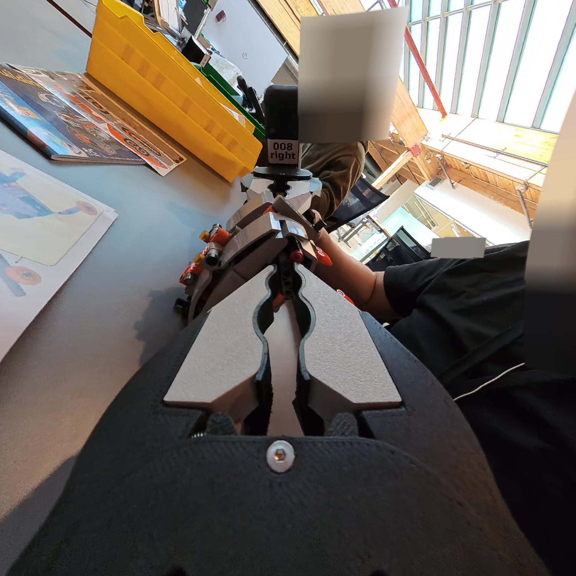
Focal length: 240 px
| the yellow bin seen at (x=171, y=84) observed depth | 15.5 in |
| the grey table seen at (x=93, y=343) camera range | 5.5 in |
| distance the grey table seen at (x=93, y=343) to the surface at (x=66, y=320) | 0.8 in |
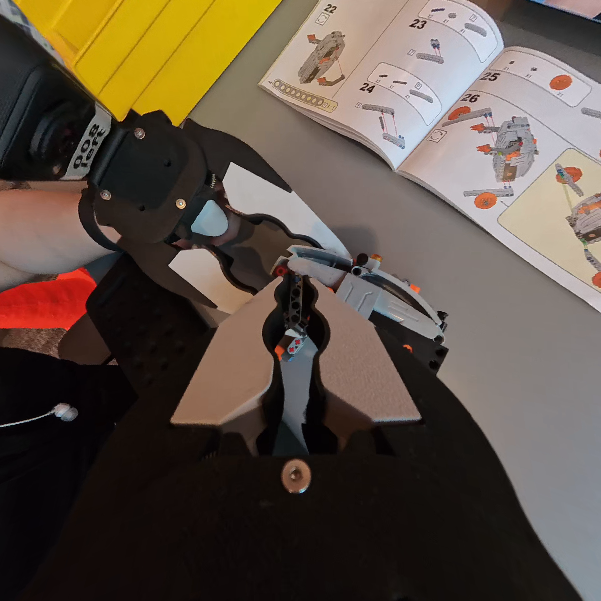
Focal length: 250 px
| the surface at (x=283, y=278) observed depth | 5.0 in |
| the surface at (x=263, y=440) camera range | 8.2 in |
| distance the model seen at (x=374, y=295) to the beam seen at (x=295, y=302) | 1.9 in |
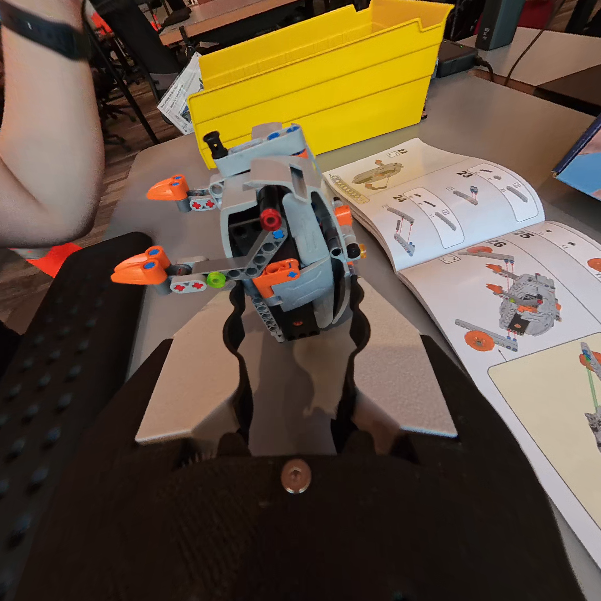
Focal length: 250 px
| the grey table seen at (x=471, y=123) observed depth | 12.1 in |
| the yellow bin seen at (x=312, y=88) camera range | 10.9 in |
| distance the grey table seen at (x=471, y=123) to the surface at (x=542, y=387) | 12.7 in |
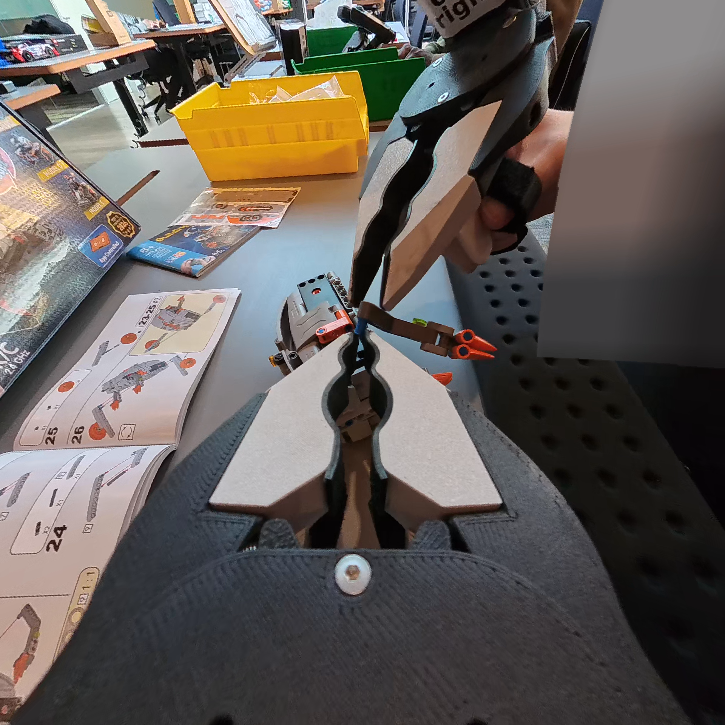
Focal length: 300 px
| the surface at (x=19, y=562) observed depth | 6.4 in |
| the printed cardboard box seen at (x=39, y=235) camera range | 11.3 in |
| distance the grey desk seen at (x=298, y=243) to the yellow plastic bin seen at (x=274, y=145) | 9.0 in |
